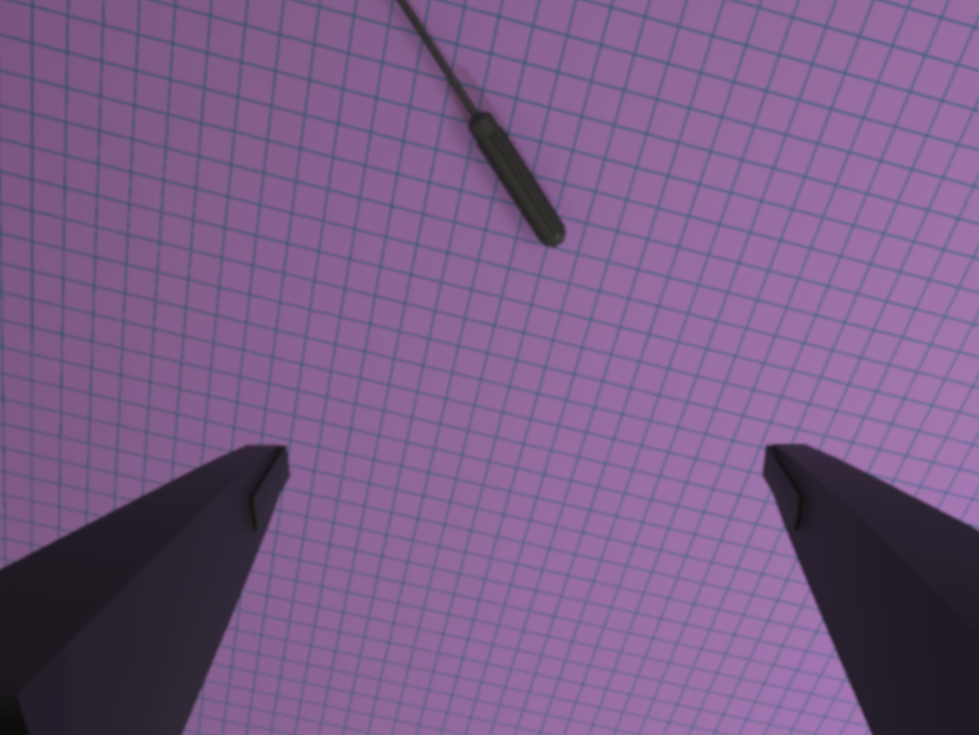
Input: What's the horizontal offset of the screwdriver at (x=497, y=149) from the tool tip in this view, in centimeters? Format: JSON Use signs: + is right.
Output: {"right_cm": -1.2}
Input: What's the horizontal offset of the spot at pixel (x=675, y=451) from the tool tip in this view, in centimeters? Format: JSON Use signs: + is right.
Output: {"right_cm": 7.9}
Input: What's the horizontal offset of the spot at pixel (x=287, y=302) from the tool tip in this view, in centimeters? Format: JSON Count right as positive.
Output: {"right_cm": -11.8}
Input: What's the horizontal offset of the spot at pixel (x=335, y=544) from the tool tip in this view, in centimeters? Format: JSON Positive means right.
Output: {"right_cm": -10.8}
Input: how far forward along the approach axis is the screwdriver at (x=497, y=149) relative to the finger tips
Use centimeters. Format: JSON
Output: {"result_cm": 23.0}
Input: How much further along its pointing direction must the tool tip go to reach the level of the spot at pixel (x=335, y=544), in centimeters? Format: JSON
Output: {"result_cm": 25.0}
